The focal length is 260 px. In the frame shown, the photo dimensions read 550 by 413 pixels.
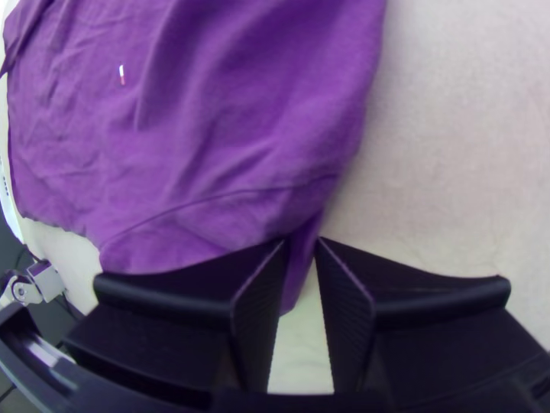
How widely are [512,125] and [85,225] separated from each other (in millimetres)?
287

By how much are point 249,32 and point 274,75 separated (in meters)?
0.020

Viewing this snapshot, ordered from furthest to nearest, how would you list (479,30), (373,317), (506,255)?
(506,255) → (479,30) → (373,317)

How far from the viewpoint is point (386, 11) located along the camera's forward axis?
0.071 m

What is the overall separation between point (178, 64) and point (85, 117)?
0.340 feet

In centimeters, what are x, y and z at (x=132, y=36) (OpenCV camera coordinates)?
(-8.6, -9.3, 11.1)

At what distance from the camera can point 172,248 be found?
0.459ft

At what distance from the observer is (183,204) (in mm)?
121

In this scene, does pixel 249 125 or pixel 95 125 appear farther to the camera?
pixel 95 125

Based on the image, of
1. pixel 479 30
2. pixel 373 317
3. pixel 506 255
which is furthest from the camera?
pixel 506 255

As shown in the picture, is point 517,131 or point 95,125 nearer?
point 517,131

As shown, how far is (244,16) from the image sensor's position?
0.080 metres

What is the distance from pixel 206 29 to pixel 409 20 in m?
0.082

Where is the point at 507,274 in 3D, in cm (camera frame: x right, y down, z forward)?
(11.8, 4.1, 9.3)

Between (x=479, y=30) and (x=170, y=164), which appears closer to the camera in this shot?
(x=479, y=30)

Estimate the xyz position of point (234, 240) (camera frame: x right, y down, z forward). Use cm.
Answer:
(-1.8, 1.5, 11.4)

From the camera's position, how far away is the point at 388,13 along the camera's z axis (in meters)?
0.071

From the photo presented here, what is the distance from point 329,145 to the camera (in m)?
0.085

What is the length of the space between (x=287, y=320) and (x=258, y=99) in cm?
12.7

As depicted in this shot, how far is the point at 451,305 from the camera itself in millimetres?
36

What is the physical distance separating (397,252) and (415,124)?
0.058 m

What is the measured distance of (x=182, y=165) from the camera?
0.113 meters

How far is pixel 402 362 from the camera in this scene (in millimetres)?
32
